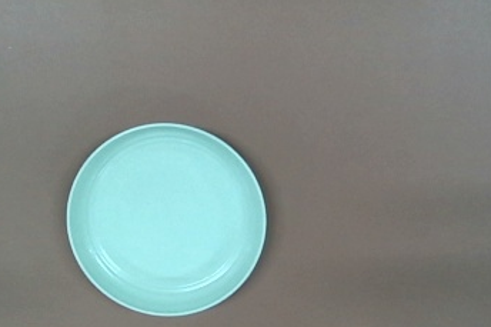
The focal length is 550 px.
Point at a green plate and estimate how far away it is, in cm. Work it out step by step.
Pixel: (166, 219)
Endpoints: (66, 219), (267, 219)
Span in pixels = 267 − 66 = 201 px
Physical span ≈ 20.0 cm
Distance = focal length × physical span / span in pixels = 550 × 20.0 / 201 = 54.7 cm
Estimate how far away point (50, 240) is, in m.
0.580
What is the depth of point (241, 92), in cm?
54.9
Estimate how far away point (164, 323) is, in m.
0.597
